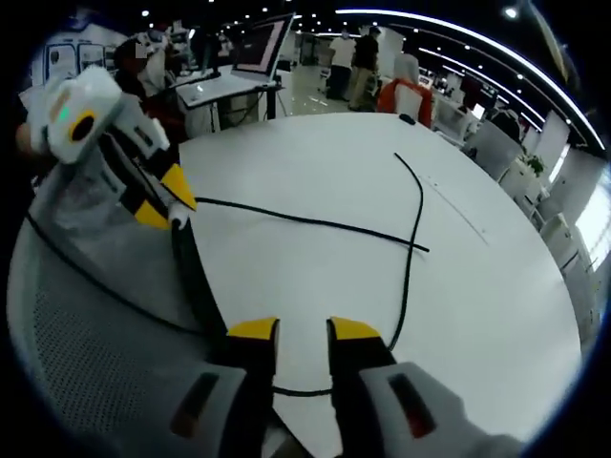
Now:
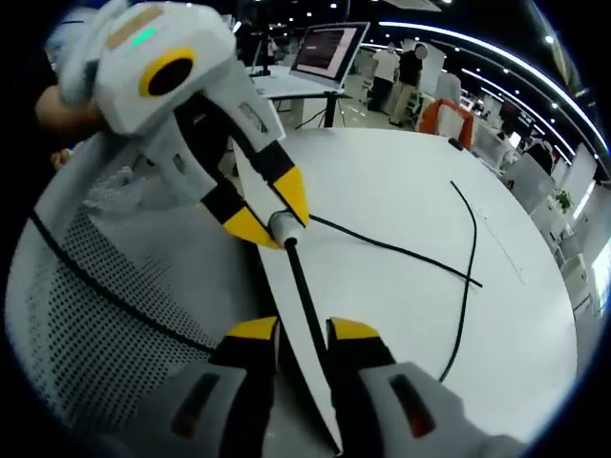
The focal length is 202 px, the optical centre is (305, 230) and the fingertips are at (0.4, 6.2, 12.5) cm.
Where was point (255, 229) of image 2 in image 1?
[156, 216]
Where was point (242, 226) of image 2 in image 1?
[146, 215]
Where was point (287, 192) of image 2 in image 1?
[172, 185]
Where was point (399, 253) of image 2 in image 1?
[330, 227]
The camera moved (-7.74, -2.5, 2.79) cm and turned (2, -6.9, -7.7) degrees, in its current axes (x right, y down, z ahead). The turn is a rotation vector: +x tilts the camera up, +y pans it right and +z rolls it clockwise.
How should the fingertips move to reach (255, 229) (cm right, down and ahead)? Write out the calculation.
Match in image 1: (156, 216)
Lens distortion: too large to triangulate
Depth by eye ≈ 13.5 cm
Right of the camera = (x - centre x) · depth / focal length = (255 - 305) · 13.5 / 202 = -3.3 cm
Down from the camera = (y - centre y) · depth / focal length = (229 - 230) · 13.5 / 202 = -0.1 cm
From the fingertips = (right, down, depth) - fingertips = (-3.3, -0.1, 13.5) - (0.4, 6.2, 12.5) = (-3.7, -6.3, 1.0) cm
Would closing now pinch that exact spot? no
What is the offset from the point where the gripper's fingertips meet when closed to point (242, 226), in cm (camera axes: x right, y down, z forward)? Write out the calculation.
Match in image 1: (146, 215)
Lens distortion: too large to triangulate
Depth by eye ≈ 13.1 cm
Right of the camera ≈ -4.3 cm
Down from the camera ≈ -0.3 cm
From the fingertips = (right, down, depth) - fingertips = (-4.3, -0.3, 13.1) - (0.4, 6.2, 12.5) = (-4.7, -6.5, 0.6) cm
Would closing now pinch that exact spot? no
